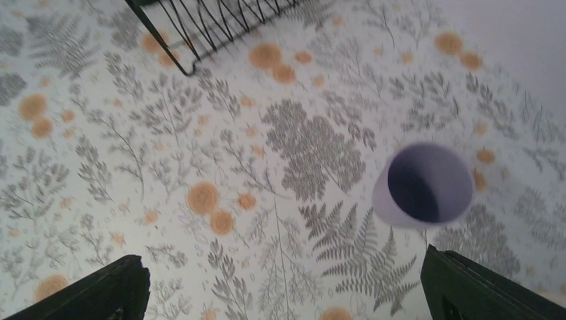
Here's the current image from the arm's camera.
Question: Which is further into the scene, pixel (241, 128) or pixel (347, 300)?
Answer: pixel (241, 128)

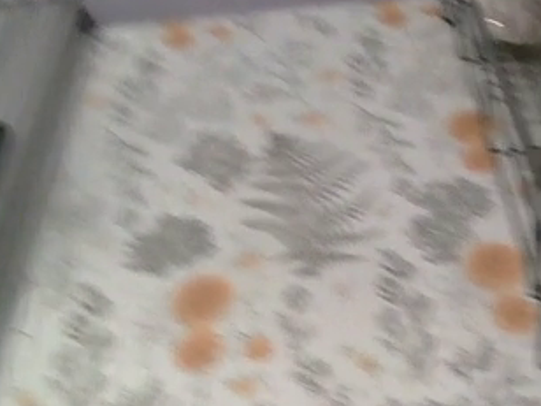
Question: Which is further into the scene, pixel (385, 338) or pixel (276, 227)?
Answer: pixel (276, 227)

